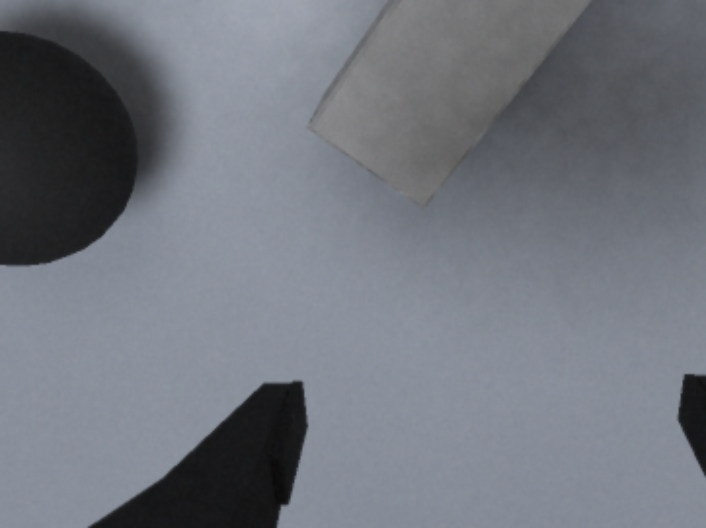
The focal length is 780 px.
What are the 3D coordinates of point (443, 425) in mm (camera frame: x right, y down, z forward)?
(37, 66, 312)

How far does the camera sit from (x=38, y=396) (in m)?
0.321

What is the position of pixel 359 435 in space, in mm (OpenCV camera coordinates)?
(3, 70, 317)

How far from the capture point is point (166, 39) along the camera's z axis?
0.255 metres

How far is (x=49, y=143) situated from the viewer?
0.213 metres

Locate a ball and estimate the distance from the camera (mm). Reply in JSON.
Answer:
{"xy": [4, 149], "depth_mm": 208}

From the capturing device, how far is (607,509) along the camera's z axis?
0.324 metres

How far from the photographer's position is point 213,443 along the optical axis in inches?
5.08

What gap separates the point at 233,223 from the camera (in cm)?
28.1

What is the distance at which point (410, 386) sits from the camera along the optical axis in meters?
0.305

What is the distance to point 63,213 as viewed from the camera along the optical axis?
221mm
